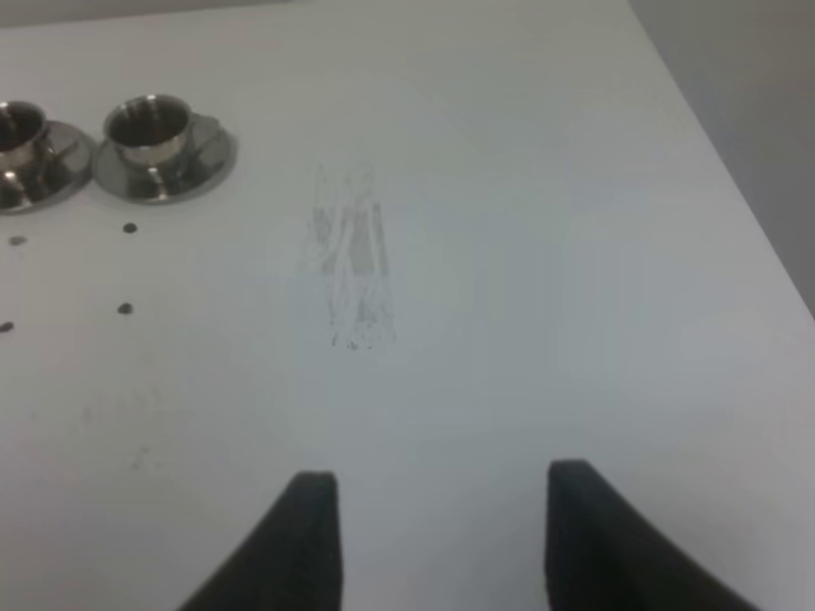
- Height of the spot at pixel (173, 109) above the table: 3.6 cm.
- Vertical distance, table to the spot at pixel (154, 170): 2.0 cm.
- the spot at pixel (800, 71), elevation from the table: 4.3 cm.
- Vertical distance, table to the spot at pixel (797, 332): 0.0 cm.
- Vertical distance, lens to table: 34.7 cm.
